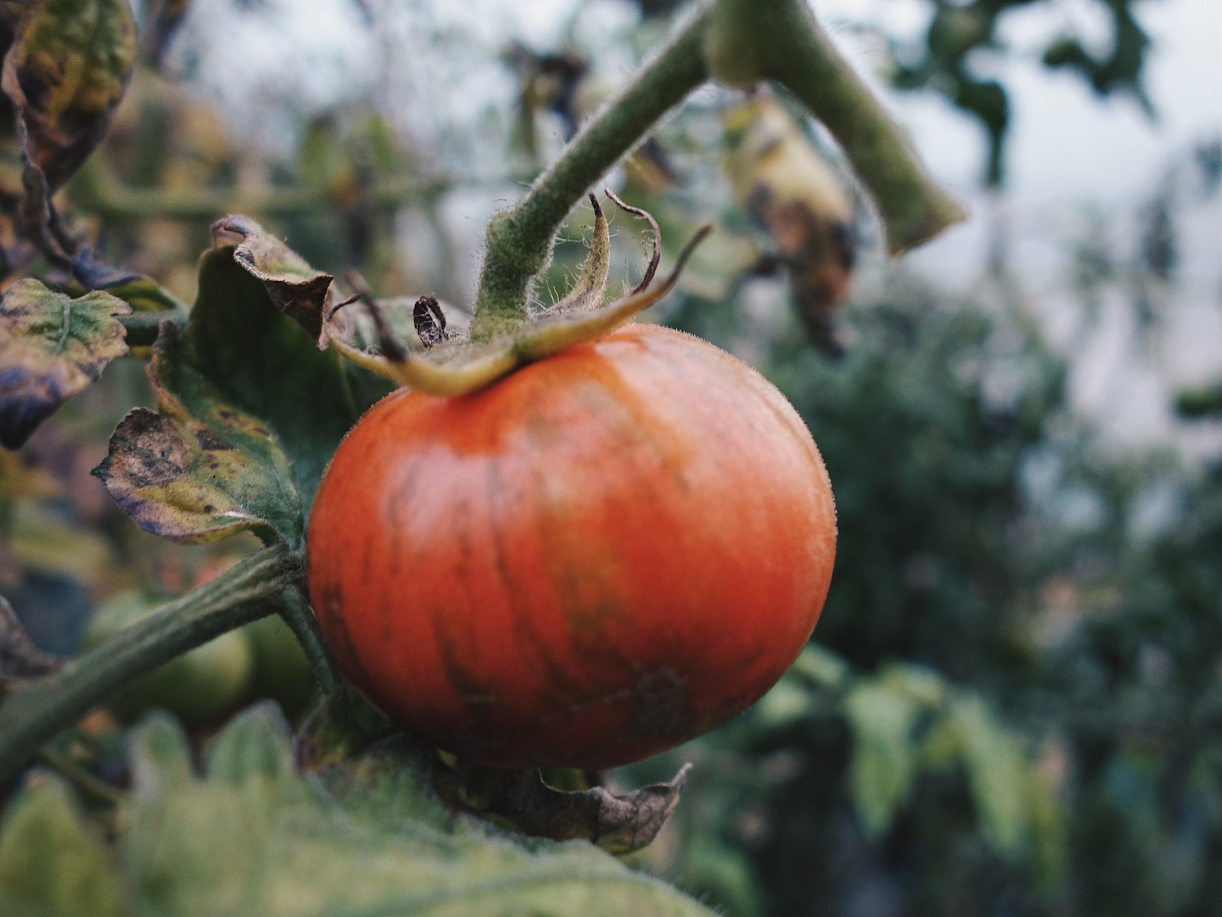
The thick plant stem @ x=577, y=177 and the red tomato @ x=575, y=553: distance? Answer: 2.0 inches
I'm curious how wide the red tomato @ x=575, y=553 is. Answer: 2.5 inches
